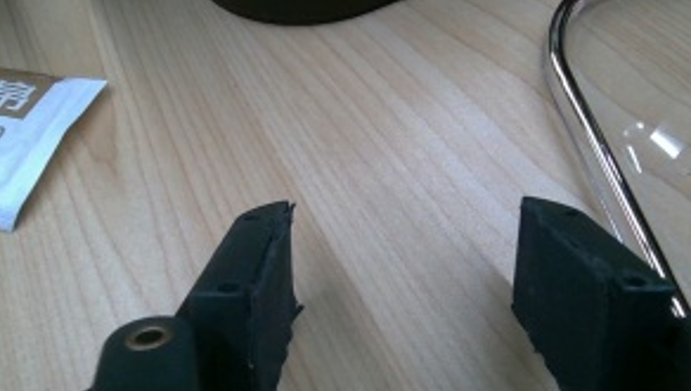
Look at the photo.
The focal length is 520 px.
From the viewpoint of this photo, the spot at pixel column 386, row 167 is 12.8 cm away.
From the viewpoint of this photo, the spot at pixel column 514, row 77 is 14.0 cm away.
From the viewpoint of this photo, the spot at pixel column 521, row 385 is 9.8 cm away.
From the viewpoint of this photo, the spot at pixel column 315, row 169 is 12.9 cm away.
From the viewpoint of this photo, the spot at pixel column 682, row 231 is 11.2 cm away.
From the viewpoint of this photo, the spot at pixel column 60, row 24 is 16.8 cm away.
